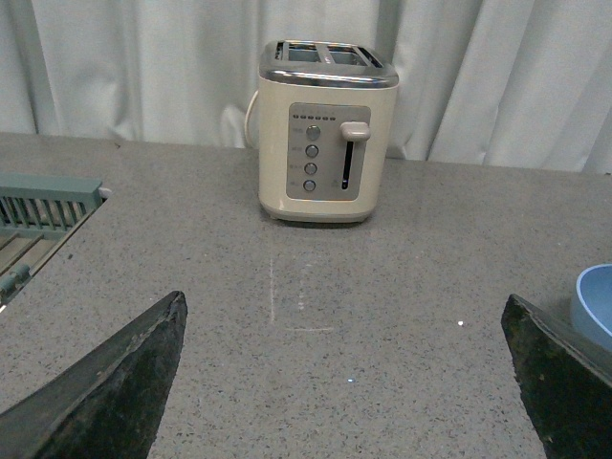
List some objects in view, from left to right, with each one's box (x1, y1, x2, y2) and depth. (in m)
1. white curtain: [0, 0, 612, 172], 0.615 m
2. green dish rack: [0, 173, 102, 304], 0.569 m
3. cream toaster: [258, 40, 399, 222], 0.397 m
4. blue bowl: [571, 264, 612, 352], 0.365 m

